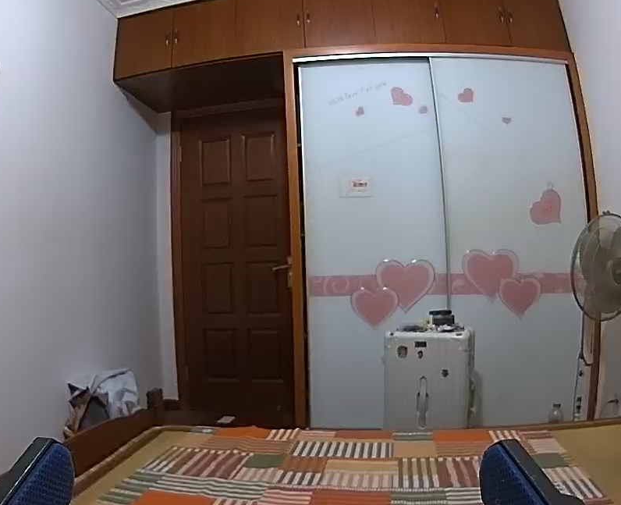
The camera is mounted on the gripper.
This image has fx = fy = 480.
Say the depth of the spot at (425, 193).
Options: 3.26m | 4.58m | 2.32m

2.32m

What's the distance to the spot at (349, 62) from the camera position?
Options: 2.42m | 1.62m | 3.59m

2.42m

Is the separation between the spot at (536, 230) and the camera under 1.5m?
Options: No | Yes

No

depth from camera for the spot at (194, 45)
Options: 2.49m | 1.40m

2.49m

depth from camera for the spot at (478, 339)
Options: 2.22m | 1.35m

2.22m

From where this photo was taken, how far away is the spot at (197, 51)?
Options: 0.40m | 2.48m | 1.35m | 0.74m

2.48m

